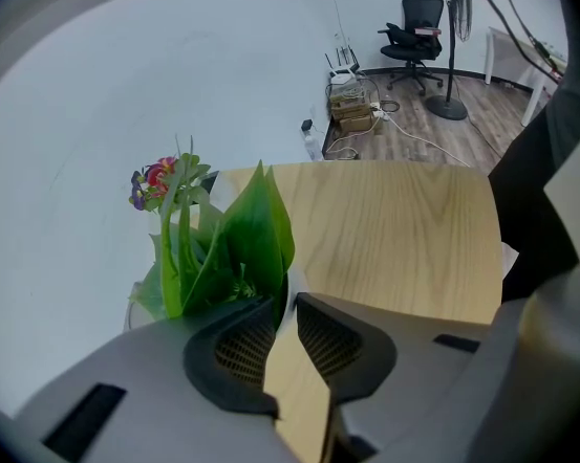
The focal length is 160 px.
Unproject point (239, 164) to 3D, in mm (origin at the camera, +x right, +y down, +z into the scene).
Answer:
(-185, -244, 532)

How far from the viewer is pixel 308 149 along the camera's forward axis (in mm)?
719

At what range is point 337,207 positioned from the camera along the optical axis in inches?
8.12

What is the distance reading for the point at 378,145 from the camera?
108.2 centimetres

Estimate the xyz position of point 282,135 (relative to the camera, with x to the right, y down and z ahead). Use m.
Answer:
(-0.035, -0.486, 0.715)

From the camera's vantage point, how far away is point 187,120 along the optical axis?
332mm

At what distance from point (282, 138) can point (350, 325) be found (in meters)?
0.834

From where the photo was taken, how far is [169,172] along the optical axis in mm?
193

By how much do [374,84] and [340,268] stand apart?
2410 mm

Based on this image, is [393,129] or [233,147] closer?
[233,147]

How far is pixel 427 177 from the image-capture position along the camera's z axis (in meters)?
0.169

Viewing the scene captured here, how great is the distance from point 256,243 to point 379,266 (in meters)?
0.139

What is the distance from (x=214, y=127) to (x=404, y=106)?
1787 millimetres

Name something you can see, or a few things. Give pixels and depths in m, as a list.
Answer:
- light potted plant [233, 245]: 0.106 m

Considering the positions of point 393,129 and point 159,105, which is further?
point 393,129

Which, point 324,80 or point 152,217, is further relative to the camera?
point 324,80

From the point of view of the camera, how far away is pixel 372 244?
0.173 meters

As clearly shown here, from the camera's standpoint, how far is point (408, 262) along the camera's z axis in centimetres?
15.1
